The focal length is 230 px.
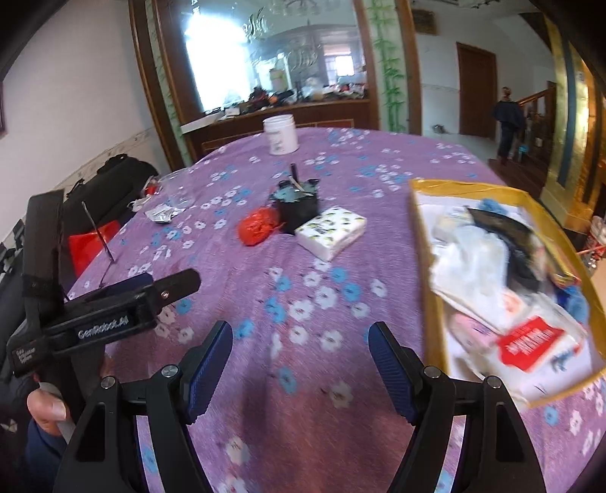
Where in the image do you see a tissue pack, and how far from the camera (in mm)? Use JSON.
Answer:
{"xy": [331, 231], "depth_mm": 266}

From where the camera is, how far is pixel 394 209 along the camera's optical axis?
12.64 inches

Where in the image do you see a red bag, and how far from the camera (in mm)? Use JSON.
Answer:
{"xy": [258, 228], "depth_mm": 296}

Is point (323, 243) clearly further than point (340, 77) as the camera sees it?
No

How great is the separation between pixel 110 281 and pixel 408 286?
45.6 centimetres

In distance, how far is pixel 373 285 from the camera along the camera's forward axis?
228 mm

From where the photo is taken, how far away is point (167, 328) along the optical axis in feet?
0.73

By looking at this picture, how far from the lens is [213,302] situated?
9.64 inches

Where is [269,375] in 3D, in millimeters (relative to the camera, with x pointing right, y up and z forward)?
(-24, -93, 174)

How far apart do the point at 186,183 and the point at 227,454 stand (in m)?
0.49

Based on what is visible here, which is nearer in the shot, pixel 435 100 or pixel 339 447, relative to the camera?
pixel 339 447

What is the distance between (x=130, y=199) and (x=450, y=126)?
515.6 cm

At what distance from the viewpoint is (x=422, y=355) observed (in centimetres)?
16.1

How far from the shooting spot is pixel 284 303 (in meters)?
0.23

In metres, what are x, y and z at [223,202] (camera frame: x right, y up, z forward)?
(-0.148, 0.116, 0.431)

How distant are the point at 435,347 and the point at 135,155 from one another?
2021 mm

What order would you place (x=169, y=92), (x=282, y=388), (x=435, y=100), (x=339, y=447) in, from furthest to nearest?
1. (x=435, y=100)
2. (x=169, y=92)
3. (x=282, y=388)
4. (x=339, y=447)

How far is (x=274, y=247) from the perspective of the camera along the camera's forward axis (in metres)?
0.29

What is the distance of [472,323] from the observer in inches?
5.69

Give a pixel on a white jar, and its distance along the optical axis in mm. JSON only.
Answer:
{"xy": [280, 135], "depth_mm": 567}
